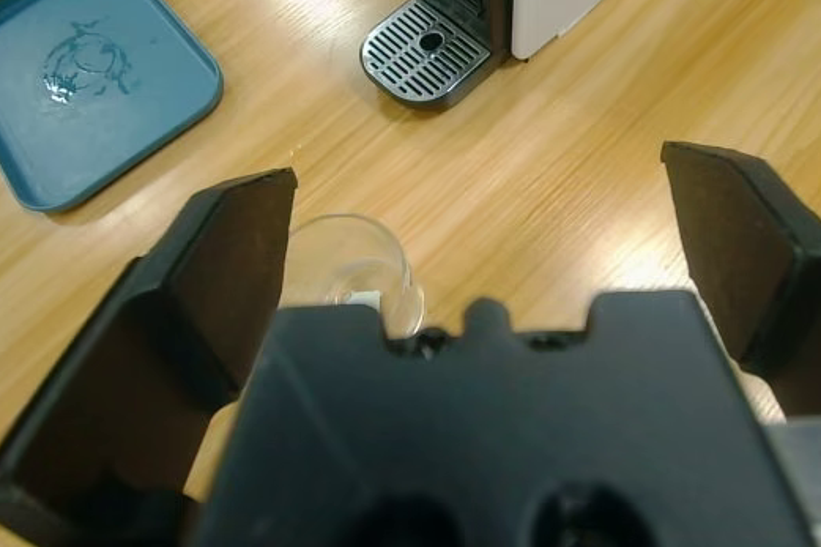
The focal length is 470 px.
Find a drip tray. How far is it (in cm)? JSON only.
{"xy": [418, 55], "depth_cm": 35.0}
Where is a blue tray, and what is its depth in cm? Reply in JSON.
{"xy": [84, 73], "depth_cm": 38.2}
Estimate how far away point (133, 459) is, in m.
0.067
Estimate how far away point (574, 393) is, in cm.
4.8
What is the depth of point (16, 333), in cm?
30.7
